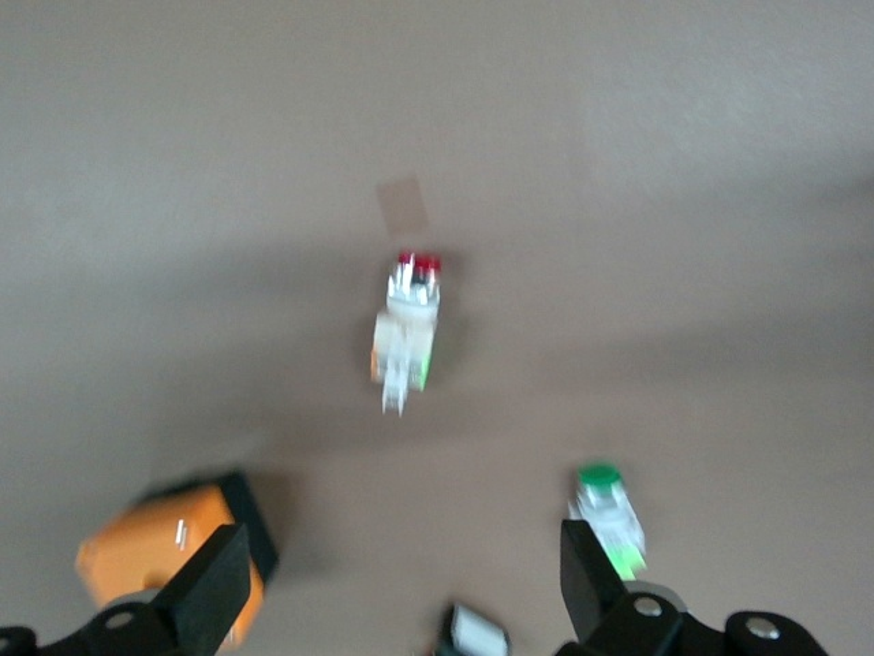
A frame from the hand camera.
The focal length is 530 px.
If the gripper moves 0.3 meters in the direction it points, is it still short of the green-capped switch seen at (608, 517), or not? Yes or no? no
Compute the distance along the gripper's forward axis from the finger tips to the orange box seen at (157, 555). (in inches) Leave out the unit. 4.3
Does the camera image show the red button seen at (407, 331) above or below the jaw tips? above
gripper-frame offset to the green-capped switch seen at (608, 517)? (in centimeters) 10.7 right, then 5.7 down, then 13.8 forward
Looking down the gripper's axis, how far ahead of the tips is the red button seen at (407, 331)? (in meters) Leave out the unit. 0.118
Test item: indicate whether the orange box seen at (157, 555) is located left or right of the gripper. left
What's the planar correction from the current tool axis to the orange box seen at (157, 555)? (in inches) 5.6 left, then 2.6 down
